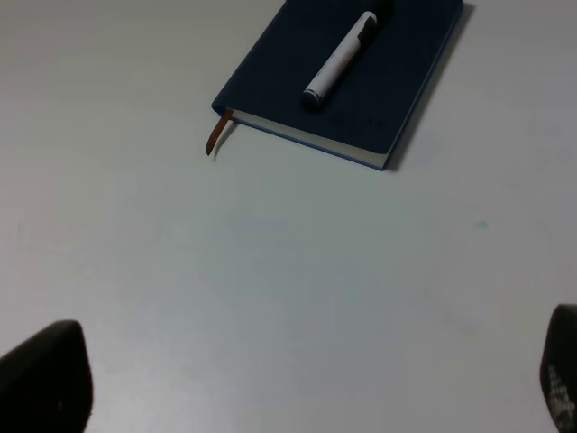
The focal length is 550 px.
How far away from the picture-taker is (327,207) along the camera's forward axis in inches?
15.81

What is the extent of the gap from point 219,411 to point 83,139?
251 millimetres

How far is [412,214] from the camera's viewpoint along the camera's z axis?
1.293 ft

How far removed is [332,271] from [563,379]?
285 millimetres

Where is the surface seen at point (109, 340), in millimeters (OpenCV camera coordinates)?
(-36, 24, 108)

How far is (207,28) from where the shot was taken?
1.676 feet

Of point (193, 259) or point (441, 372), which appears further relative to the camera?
point (193, 259)

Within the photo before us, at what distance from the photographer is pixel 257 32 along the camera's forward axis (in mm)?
503

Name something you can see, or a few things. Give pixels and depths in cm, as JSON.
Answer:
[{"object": "reddish ribbon", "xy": [217, 133], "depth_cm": 43.3}]

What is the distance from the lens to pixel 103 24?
522mm

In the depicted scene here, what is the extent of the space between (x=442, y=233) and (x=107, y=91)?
30.5cm

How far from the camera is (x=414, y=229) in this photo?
38.7cm

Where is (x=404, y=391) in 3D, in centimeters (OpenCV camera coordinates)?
(6.7, 10.3, 33.1)

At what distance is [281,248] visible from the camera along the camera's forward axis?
386 mm

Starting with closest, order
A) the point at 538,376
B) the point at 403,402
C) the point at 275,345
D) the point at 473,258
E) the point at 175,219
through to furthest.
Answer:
the point at 538,376 < the point at 403,402 < the point at 275,345 < the point at 473,258 < the point at 175,219

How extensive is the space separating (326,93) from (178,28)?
176 mm

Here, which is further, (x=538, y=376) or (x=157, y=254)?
(x=157, y=254)

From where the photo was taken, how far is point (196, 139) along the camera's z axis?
1.453 feet
